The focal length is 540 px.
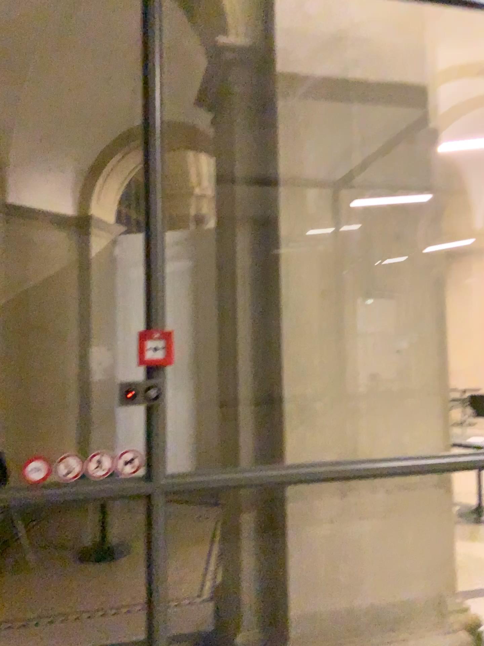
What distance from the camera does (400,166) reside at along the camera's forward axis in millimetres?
2822

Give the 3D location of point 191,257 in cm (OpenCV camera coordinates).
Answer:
(-20, -24, 216)

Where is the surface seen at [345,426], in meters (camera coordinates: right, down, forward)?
(0.52, 0.55, 2.66)

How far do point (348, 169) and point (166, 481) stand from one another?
1764 mm

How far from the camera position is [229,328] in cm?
278

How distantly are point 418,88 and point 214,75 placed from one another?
1122 mm

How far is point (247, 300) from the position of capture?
275cm

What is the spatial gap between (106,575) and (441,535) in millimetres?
2385

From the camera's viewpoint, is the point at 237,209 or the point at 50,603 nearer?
the point at 237,209

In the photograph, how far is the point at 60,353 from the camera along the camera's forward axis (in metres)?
2.00

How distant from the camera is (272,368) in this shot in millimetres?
2664

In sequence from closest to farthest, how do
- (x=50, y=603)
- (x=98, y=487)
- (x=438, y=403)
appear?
(x=98, y=487) → (x=438, y=403) → (x=50, y=603)

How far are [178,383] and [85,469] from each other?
459 millimetres

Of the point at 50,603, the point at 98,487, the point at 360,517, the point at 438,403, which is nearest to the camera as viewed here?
the point at 98,487

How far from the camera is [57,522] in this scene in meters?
4.75

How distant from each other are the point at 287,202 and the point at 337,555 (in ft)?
5.73

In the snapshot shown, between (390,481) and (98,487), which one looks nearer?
(98,487)

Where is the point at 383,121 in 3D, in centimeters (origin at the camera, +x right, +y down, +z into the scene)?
(75, -102, 281)

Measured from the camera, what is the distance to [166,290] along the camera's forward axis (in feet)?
6.85

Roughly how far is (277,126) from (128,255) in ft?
3.58

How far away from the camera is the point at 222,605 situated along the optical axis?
291 centimetres

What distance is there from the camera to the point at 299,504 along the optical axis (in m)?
2.59

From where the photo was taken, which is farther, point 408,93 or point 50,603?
point 50,603
